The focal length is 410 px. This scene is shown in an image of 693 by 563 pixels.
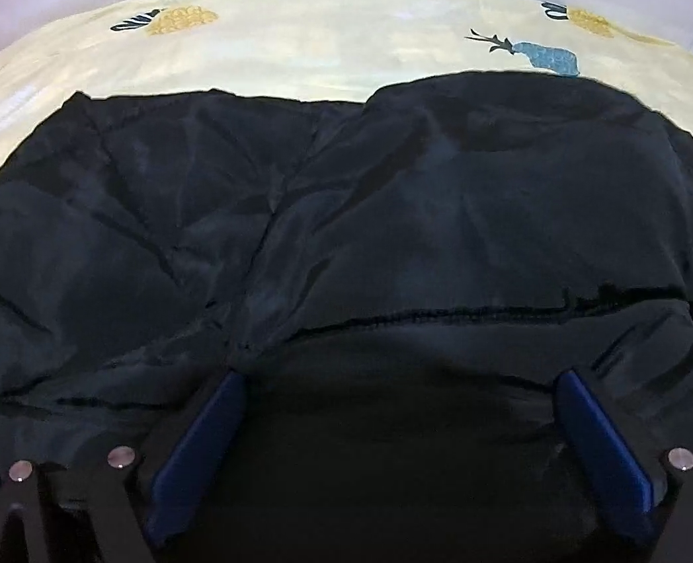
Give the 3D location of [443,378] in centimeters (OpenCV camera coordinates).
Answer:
(2.7, 2.8, 11.3)

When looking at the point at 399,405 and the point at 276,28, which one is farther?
the point at 276,28

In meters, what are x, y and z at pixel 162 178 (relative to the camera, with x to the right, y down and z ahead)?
(-0.071, -0.037, 0.140)

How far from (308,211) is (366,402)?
0.07 meters

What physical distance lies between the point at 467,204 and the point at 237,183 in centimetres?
8.5

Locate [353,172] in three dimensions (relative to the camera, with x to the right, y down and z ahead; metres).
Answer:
(0.002, -0.039, 0.142)

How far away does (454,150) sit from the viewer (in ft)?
0.43

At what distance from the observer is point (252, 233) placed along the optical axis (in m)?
0.14

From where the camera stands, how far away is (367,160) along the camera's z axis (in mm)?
143

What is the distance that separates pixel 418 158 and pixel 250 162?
6.7 centimetres

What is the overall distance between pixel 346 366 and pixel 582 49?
65.8cm

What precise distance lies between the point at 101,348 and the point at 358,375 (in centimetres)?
8.6

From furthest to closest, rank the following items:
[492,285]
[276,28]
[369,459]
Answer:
[276,28] → [492,285] → [369,459]

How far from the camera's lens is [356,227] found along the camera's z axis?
0.419 ft

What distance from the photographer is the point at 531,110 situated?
15.0 cm

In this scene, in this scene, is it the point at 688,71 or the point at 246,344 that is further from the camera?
the point at 688,71

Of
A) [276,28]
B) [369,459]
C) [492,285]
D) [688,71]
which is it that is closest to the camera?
[369,459]

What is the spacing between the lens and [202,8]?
1.671 ft

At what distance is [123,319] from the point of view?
123 mm

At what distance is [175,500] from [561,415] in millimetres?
97

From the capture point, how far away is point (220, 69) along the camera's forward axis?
1.271 feet

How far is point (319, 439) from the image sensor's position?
0.10m

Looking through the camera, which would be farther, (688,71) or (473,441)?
(688,71)
